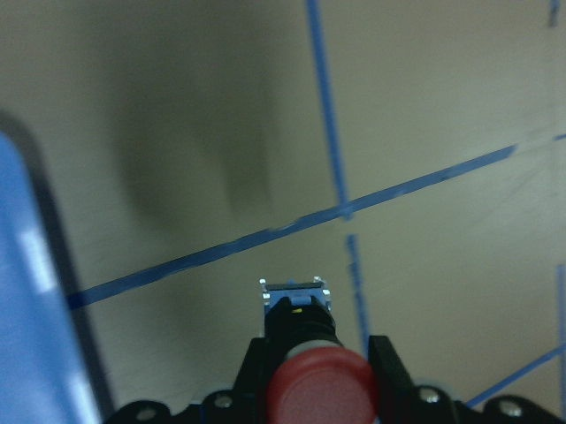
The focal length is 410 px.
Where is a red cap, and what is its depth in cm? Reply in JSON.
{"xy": [325, 386], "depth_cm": 12.4}
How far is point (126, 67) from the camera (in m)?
0.262
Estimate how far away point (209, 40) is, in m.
0.279
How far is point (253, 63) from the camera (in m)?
0.292
